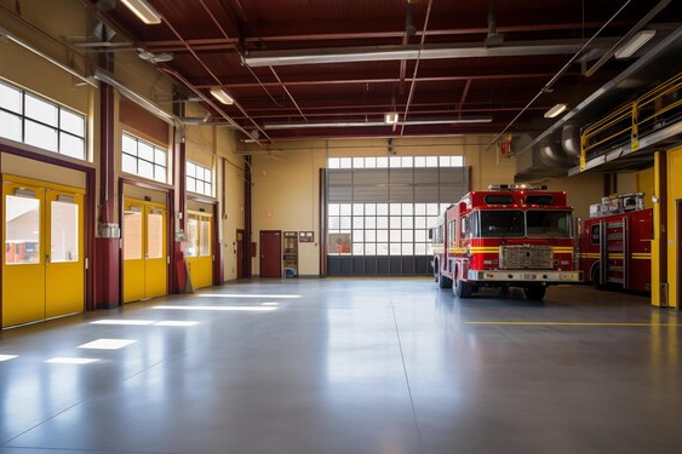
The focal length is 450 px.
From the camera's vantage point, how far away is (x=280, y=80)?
14.4 meters

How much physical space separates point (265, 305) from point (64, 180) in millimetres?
5831

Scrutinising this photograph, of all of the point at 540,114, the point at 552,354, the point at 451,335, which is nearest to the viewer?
the point at 552,354

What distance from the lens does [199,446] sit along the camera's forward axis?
3543 mm

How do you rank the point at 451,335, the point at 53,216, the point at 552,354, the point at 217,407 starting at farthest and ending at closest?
the point at 53,216 → the point at 451,335 → the point at 552,354 → the point at 217,407

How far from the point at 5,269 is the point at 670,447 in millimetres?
10680

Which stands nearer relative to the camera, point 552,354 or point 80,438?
point 80,438

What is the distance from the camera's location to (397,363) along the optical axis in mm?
6090

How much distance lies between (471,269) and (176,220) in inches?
388

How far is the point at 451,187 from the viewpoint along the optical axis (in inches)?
927

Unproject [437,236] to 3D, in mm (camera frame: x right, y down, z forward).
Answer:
(3757, 378, 17316)

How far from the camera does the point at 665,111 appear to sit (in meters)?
11.4

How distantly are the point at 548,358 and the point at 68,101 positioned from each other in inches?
451

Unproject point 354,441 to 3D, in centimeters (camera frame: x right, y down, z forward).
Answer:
(11, 177, 365)

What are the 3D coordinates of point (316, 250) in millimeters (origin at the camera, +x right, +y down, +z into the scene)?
(-1313, 1247, 24057)

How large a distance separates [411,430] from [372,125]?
55.6 ft

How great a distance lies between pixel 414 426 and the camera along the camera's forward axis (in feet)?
13.0

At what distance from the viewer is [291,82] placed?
47.6 feet

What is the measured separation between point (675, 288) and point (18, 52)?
16.2 metres

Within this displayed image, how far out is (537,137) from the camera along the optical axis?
18202 millimetres

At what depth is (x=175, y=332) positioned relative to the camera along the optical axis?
8.44 meters

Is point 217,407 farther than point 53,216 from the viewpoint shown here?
No

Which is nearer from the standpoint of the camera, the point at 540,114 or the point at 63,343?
the point at 63,343
